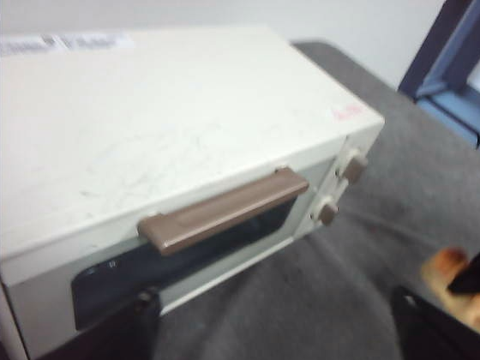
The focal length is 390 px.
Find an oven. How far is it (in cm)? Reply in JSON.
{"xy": [169, 146], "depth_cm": 27.6}
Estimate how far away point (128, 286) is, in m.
0.306
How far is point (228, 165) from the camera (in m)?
0.279
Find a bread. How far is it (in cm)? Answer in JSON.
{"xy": [472, 296], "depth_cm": 41.8}
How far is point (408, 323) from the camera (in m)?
0.104
